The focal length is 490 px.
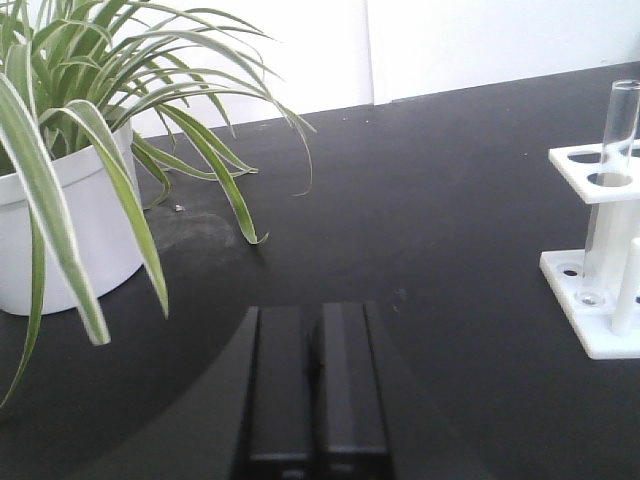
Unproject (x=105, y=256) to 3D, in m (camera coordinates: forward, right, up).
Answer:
(0.411, -0.171, -0.031)

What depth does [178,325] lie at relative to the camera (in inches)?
14.77

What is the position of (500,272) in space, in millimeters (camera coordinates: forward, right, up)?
(380, 145, -41)

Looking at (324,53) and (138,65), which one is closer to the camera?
(138,65)

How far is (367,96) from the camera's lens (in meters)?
0.79

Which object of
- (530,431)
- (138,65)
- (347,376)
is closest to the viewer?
(347,376)

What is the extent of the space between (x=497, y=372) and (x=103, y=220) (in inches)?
12.17

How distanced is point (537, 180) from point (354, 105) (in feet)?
1.20

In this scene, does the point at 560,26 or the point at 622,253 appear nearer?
the point at 622,253

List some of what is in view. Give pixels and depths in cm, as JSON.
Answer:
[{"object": "smooth white pot", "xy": [98, 232], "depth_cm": 39.8}]

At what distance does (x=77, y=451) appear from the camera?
0.951 ft

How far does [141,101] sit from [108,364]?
21.0 centimetres

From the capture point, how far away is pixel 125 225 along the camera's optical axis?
0.42 metres

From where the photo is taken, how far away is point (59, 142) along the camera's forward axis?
36.9 cm

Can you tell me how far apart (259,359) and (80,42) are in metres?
0.35

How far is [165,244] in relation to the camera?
484 millimetres

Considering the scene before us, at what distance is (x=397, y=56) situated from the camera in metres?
0.77

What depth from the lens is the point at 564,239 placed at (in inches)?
16.01
